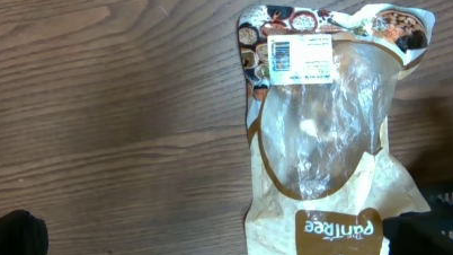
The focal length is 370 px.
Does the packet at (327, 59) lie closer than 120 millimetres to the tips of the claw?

nope

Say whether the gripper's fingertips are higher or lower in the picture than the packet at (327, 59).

lower

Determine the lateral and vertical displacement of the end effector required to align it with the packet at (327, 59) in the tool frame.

right by 87 millimetres, then down by 20 millimetres

